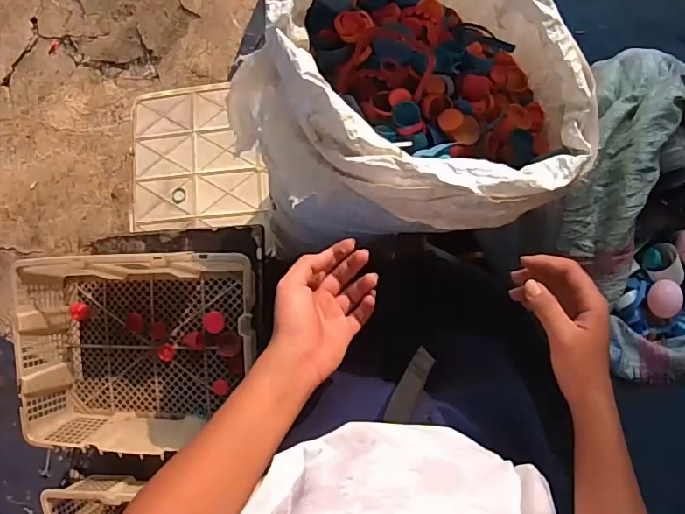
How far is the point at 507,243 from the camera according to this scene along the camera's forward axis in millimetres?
919

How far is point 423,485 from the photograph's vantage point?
1.123 feet

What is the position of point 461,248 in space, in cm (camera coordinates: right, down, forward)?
(23.4, -1.7, 104.0)

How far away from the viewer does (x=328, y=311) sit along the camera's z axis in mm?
551

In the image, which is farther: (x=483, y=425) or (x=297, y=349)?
(x=483, y=425)

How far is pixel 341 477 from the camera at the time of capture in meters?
0.352

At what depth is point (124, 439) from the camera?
89.8 cm

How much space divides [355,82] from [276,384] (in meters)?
0.369

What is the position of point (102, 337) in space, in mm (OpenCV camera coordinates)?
(-499, 165, 1030)

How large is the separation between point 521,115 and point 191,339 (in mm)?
717

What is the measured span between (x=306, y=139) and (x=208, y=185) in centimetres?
64.6

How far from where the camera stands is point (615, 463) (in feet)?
1.342

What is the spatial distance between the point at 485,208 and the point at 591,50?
1.324 m

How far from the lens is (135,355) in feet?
3.367

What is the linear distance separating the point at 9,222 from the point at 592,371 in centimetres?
168.9

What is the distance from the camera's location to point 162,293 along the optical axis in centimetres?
102.0

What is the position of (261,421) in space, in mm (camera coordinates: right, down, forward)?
(-71, 145, 455)

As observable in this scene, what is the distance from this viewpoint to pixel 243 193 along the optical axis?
1.152 metres

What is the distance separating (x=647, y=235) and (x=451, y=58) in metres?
0.458
